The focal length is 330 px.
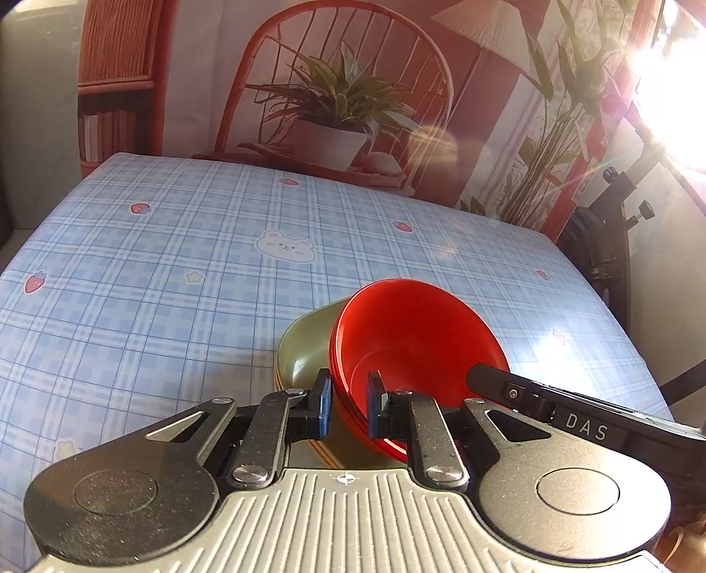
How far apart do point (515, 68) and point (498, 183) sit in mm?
286

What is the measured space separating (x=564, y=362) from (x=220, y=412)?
1.315 ft

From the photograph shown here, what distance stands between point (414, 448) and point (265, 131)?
0.604m

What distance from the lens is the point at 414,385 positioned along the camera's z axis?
0.204 meters

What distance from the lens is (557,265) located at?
0.566 meters

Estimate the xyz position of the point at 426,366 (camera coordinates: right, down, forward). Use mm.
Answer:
(49, 47, 211)

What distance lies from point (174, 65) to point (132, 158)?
18.4 cm

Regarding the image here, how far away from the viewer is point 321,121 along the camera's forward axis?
544 millimetres

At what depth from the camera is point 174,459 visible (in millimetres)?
58

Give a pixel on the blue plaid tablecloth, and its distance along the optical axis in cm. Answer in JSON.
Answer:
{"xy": [155, 273], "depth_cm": 26.0}

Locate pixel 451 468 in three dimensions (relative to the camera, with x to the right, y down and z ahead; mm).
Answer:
(21, 36, 60)

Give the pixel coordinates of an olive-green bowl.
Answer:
(305, 348)

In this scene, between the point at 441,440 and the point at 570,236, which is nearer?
the point at 441,440

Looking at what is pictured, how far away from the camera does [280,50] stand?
0.436 metres

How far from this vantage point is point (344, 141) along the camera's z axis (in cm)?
57.9

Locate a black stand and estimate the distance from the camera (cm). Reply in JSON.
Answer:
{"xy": [613, 238], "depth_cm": 73.6}

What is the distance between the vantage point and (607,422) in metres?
0.101

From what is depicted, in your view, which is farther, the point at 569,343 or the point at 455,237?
the point at 455,237

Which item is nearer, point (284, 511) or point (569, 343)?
point (284, 511)

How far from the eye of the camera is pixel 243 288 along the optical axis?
283mm
